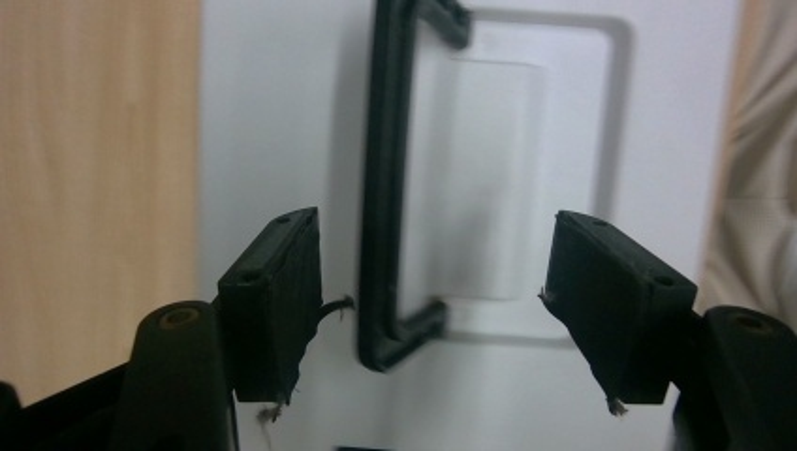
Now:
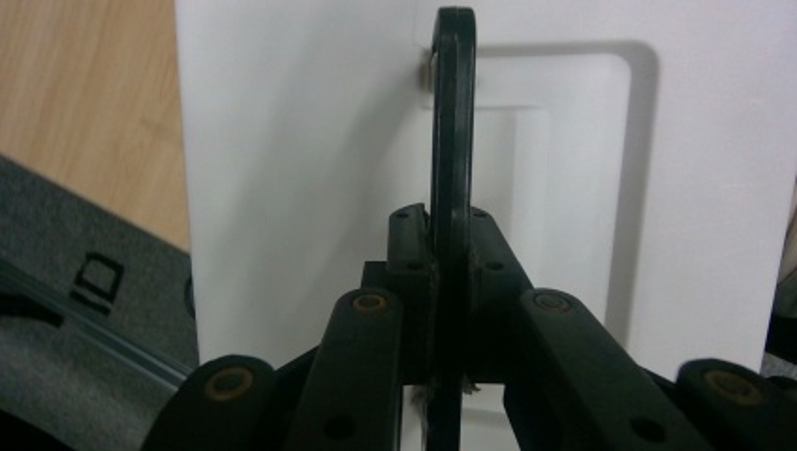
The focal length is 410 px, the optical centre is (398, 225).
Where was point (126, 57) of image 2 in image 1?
out of view
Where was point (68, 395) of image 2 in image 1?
out of view
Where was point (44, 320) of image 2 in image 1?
out of view
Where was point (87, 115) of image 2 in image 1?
out of view
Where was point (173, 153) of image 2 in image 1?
out of view
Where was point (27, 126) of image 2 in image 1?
out of view
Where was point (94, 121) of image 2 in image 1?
out of view
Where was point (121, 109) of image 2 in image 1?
out of view
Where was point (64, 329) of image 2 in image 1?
out of view
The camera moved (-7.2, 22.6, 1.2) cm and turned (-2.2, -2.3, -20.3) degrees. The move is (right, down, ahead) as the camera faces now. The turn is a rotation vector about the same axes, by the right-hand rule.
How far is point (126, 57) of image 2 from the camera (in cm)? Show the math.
In image 1: out of view, so can't triangulate
Estimated depth: about 32.3 cm
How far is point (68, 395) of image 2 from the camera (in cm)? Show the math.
In image 1: out of view, so can't triangulate
Estimated depth: about 118.0 cm
